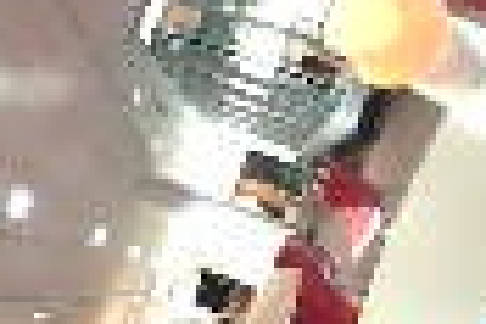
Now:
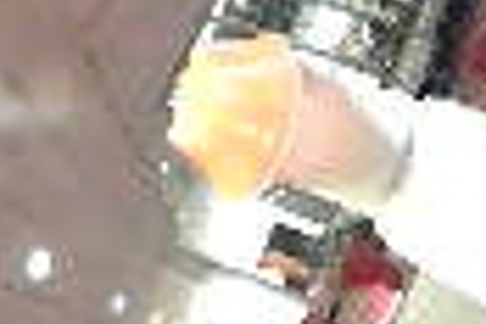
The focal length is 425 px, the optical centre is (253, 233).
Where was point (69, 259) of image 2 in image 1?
[48, 200]
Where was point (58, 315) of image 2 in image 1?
[41, 257]
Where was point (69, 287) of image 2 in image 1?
[50, 228]
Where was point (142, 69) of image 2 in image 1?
[110, 2]
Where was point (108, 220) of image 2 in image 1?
[84, 156]
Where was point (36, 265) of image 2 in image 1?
[17, 208]
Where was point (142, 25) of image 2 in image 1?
out of view
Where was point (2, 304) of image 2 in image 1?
out of view
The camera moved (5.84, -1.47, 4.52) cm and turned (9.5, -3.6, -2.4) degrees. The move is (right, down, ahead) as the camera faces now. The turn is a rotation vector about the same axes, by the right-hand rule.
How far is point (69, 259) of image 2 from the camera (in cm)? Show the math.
In image 1: (48, 200)
Lens distortion: too large to triangulate
Depth by eye ≈ 390.7 cm
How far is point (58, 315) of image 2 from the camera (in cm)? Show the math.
In image 1: (41, 257)
Lens distortion: too large to triangulate
Depth by eye ≈ 397.6 cm
